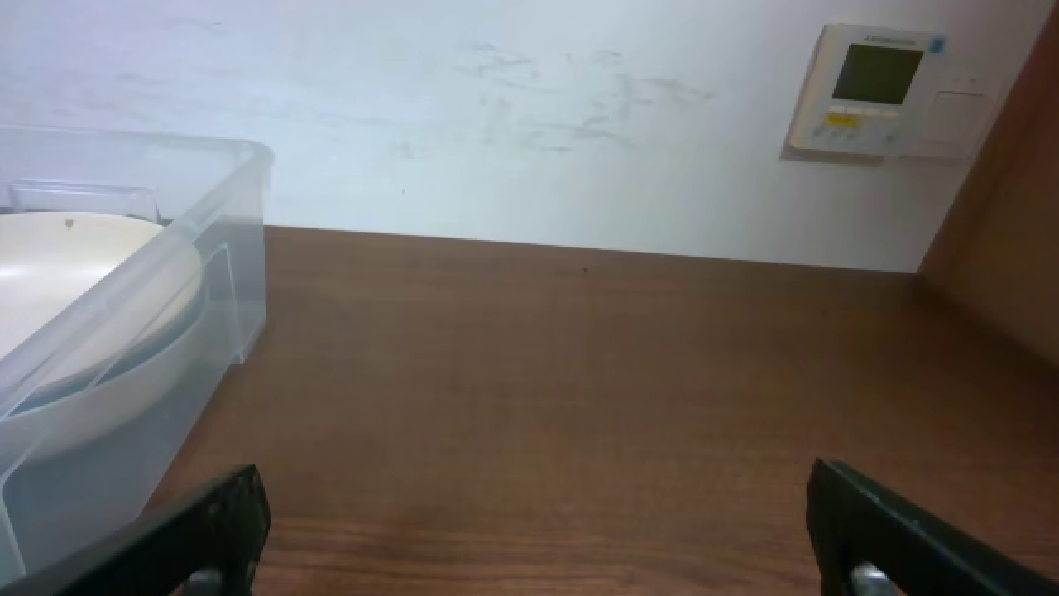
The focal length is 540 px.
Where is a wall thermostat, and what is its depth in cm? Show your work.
Location: (891, 105)
Opposite edges: (888, 154), (900, 32)
Span in the image = sqrt((900 - 888)^2 + (154 - 32)^2) = 123 px
Actual span ≈ 12.7 cm
Depth = focal length * actual span / span in the image = 540 * 12.7 / 123 = 55.8 cm
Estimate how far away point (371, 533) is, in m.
0.276
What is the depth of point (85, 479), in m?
0.228
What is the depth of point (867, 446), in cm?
37.8
